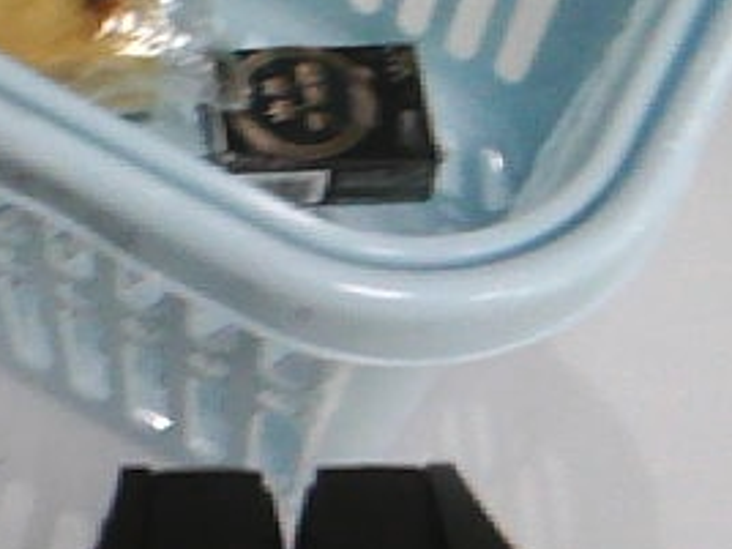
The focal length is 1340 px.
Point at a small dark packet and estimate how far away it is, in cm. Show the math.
Pixel: (323, 127)
Edges: (206, 128), (427, 122)
Size in pixels = √((427 − 206)² + (128 − 122)²) = 221 px
Real size ≈ 7.3 cm
Distance from the camera = focal length × real size ÷ size in pixels = 1340 × 7.3 ÷ 221 = 44.3 cm
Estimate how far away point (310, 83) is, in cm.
44.4
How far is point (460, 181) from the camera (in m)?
0.462
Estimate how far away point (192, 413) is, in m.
0.355
